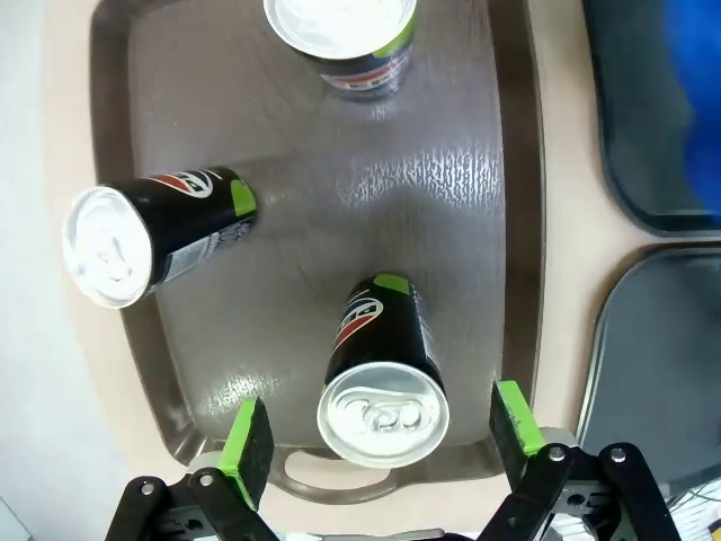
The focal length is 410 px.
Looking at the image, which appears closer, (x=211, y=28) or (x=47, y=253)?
(x=211, y=28)

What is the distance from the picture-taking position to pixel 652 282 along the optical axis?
24.8cm

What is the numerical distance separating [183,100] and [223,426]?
0.254m

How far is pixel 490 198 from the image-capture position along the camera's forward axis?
0.786ft

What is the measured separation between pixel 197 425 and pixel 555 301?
30.2cm

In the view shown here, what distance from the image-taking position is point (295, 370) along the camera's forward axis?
0.289 metres

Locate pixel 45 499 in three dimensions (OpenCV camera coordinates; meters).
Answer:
(-0.507, 0.327, 0.430)

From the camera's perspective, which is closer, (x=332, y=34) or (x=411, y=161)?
(x=332, y=34)

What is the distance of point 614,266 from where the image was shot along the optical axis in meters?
0.249

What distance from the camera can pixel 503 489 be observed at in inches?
12.62

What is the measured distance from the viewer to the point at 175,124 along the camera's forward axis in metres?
0.236

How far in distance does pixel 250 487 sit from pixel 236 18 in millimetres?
260

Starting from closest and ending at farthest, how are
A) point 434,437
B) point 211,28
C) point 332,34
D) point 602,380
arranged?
point 332,34 < point 434,437 < point 211,28 < point 602,380

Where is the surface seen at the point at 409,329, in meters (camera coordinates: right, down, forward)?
(0.018, 0.017, 0.179)

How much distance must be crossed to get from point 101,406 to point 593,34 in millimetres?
508

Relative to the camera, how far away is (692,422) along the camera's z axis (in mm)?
288

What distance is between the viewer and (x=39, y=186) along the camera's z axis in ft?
0.843

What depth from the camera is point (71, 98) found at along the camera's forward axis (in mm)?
232

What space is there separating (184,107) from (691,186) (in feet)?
1.177

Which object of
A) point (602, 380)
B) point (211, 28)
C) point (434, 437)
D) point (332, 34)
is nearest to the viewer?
point (332, 34)

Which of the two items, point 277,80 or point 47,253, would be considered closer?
point 277,80

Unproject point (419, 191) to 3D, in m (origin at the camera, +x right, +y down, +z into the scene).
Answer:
(0.031, -0.061, 0.241)
